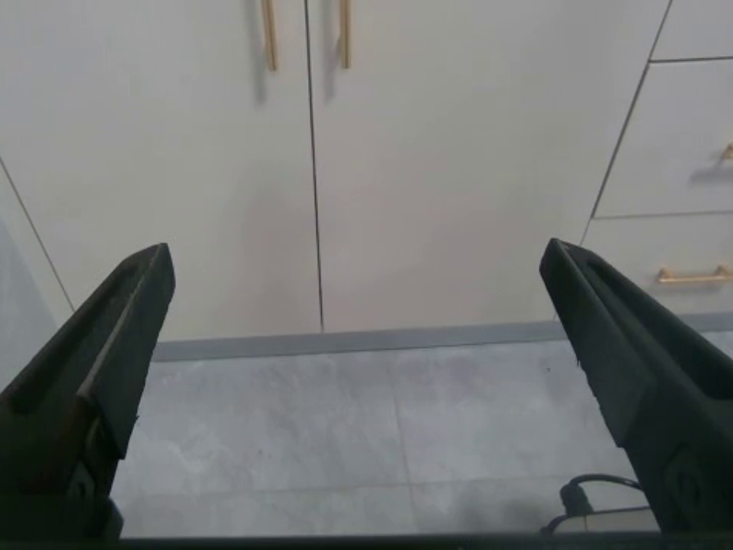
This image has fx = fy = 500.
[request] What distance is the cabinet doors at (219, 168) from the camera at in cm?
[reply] 64.7 centimeters
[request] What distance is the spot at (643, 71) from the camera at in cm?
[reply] 64.2 centimeters
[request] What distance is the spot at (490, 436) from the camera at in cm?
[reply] 87.8 centimeters
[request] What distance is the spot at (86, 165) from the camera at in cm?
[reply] 61.5 centimeters
